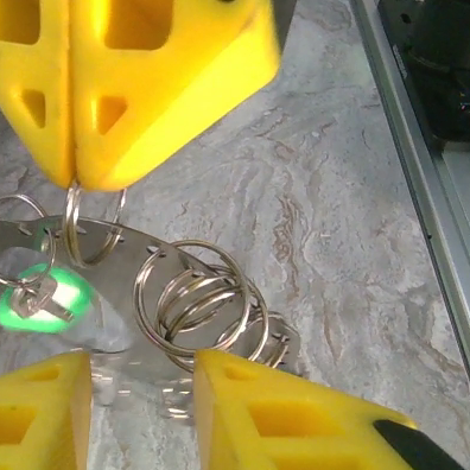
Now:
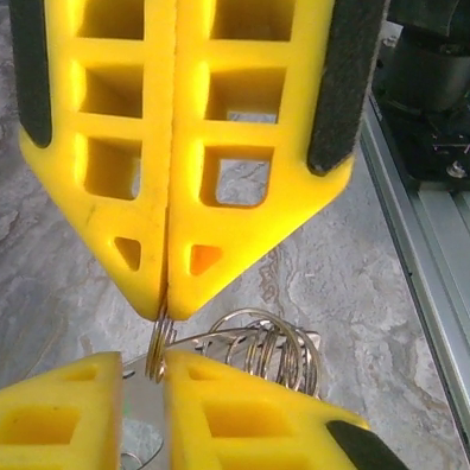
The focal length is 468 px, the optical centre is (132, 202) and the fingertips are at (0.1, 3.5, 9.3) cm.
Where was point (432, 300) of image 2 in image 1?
[452, 263]
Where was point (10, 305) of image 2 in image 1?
[18, 261]
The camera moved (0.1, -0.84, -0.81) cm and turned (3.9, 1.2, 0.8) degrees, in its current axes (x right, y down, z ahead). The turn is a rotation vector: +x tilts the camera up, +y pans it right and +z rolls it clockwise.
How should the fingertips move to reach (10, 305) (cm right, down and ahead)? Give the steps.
Match in image 1: (18, 261)
Lens distortion: small
Without the rotation = (18, 261) rotated by (-3.9, -1.2, -0.8) degrees = (7, 296)
Parallax in y = 296 - 305 = -9 px, too small to triangulate
Depth by eye ≈ 30.7 cm
Right of the camera = (x - centre x) × depth / focal length = (10 - 132) × 30.7 / 468 = -8.0 cm
Down from the camera = (y - centre y) × depth / focal length = (305 - 202) × 30.7 / 468 = 6.8 cm
From the fingertips = (right, down, depth) - fingertips = (-8.0, 6.8, 30.7) - (0.1, 3.5, 9.3) = (-8.1, 3.3, 21.4) cm
If I closed now, would that point be between the fingertips? no
